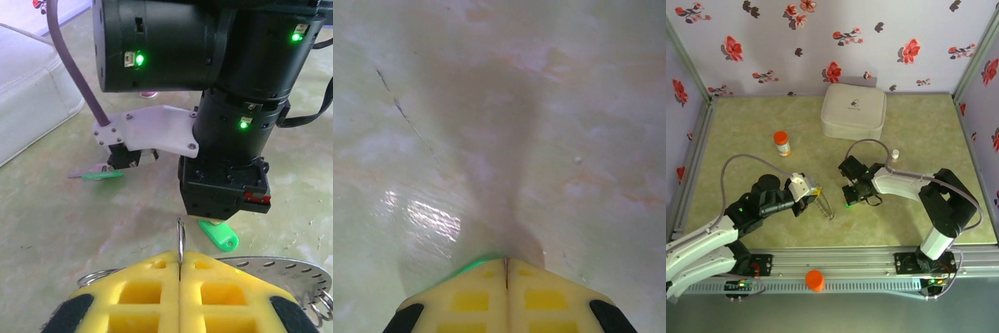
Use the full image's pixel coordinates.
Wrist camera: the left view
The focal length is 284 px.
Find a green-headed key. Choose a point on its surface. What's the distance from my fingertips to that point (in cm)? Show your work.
Where the fingertips would meet: pixel (180, 248), depth ≈ 9.5 cm
Green-headed key: pixel (218, 235), depth ≈ 27.0 cm
Forward = object depth − fingertip depth = 27.0 − 9.5 = 17.5 cm
Right of the fingertips ≈ 3.9 cm
Down from the fingertips ≈ 4.2 cm
Total distance = √(forward² + right² + down²) = √(17.5² + 3.9² + 4.2²) = 18.4 cm
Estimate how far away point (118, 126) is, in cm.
21.5
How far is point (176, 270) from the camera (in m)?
0.077
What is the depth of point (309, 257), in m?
0.261
